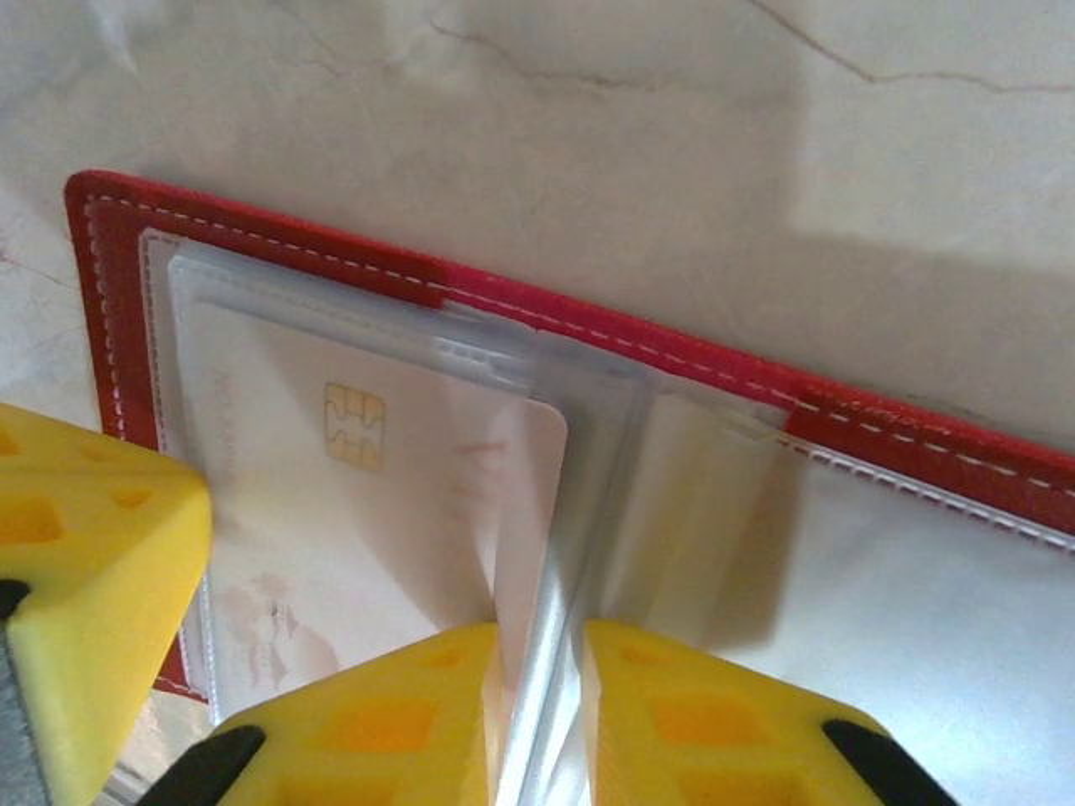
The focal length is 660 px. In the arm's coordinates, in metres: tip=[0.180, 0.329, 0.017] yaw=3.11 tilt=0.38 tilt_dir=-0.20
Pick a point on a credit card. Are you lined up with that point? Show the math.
Credit card: at (534, 504)
Spot straight below the gripper: (540, 654)
Error right in the image ≈ 0.000 m
Error up in the image ≈ 0.025 m
Image right, in the arm's axes = (cos(yaw), sin(yaw)) = (cos(3.11), sin(3.11)) = (-1.000, 0.032)
Image up, in the arm's axes = (-sin(yaw), cos(yaw)) = (-0.032, -1.000)
Move = error right × image right + error up × image up = 0.000 × (-1.000, 0.032) + 0.025 × (-0.032, -1.000) = (-0.001, -0.025) m
Goal = tip + move = (0.180, 0.329) + (-0.001, -0.025) = (0.179, 0.304) m
Length of the move = √((-0.001)² + (-0.025)²) = 0.025 m
Lined up (within 0.02 m)? 0.025 ≥ 0.02, so no
